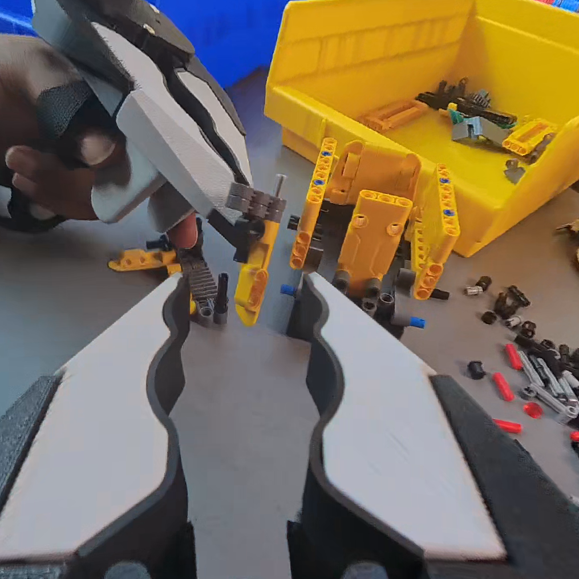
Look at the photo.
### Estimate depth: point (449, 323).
The camera is 28 cm from point (449, 323).

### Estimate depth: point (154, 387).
The camera is 9 cm from point (154, 387).

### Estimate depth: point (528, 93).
The camera is 51 cm from point (528, 93).

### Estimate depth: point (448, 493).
The camera is 7 cm from point (448, 493).

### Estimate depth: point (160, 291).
The camera is 12 cm from point (160, 291).

